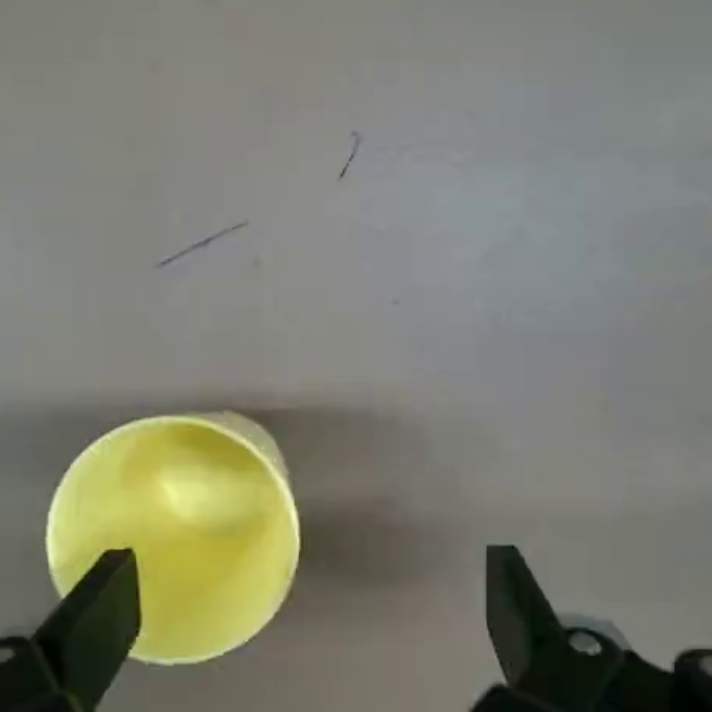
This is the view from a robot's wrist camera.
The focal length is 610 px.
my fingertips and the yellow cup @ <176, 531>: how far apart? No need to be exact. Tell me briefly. Looks like 0.12 m.
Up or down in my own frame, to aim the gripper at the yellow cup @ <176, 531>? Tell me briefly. Shift down.
